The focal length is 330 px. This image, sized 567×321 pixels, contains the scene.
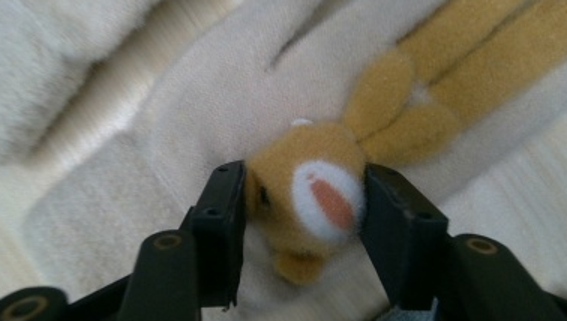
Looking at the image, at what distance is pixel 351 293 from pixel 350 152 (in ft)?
0.196

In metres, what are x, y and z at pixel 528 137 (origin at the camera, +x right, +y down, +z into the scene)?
(0.086, -0.008, 0.117)

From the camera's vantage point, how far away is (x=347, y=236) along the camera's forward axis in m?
0.082

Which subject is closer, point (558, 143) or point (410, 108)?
point (410, 108)

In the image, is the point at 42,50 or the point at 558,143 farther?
the point at 558,143

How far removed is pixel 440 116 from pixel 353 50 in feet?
0.120

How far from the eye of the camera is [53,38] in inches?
3.75

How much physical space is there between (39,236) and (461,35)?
0.535 ft

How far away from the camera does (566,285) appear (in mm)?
118

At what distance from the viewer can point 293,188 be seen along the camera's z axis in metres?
0.081

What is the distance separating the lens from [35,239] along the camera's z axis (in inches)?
4.59

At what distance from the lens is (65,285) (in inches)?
4.59

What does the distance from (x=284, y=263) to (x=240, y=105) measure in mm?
46

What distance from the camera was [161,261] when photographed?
5.9cm

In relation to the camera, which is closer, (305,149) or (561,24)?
(305,149)

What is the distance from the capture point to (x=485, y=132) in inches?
4.43

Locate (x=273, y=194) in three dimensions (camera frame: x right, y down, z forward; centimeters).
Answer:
(-0.3, 0.9, 8.3)

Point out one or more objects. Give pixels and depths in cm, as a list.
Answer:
- cream glove (201, 119): 9.6 cm
